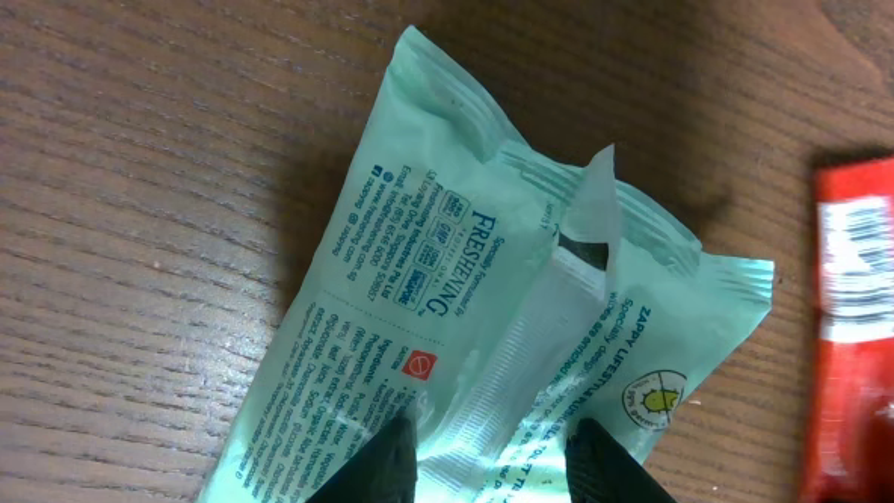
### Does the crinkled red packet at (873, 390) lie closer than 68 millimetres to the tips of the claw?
no

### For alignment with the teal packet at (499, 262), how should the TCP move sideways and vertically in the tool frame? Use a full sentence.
Pointing the fingers straight at the teal packet at (499, 262) calls for a shift of 3 millimetres right and 35 millimetres up.

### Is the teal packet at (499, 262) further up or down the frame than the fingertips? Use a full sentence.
The teal packet at (499, 262) is further up in the frame.

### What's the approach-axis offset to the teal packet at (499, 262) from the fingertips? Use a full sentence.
In the gripper's forward direction, the gap from the tips to the teal packet at (499, 262) measures 10 millimetres.

